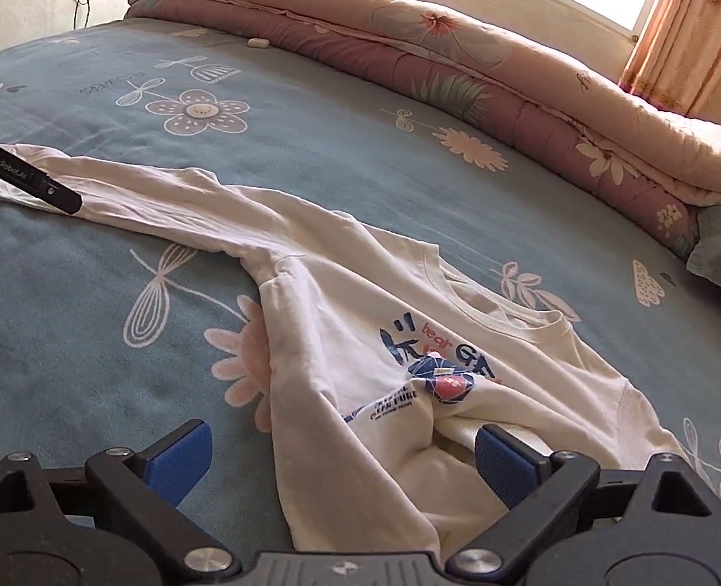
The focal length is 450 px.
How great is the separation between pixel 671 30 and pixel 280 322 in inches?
95.75

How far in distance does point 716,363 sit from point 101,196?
874mm

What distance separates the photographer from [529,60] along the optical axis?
2.690 ft

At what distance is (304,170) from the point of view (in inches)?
22.79

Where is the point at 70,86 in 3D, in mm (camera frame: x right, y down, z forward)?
(-507, -378, 633)

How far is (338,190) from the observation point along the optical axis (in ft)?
1.859

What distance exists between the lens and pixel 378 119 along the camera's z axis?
788 millimetres

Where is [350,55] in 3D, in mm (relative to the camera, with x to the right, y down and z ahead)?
(-18, -547, 952)

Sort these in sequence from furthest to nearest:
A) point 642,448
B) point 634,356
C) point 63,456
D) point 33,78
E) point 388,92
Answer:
point 388,92, point 33,78, point 634,356, point 642,448, point 63,456

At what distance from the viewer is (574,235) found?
0.680m

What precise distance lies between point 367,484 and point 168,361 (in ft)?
0.593

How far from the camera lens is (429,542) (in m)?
0.230

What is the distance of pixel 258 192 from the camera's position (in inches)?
19.79

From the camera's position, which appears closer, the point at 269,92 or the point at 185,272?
the point at 185,272

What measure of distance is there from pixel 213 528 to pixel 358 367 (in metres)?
0.176

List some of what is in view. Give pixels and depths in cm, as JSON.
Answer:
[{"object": "white long-sleeved shirt", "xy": [361, 331], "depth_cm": 40.5}, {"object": "blue graphic", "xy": [434, 380], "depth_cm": 28.6}, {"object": "folded pink quilt", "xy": [483, 61], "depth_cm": 85.6}, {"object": "blue flowered bed cover", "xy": [361, 159], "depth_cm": 64.8}]

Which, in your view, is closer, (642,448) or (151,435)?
(151,435)

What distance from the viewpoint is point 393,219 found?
0.558 m
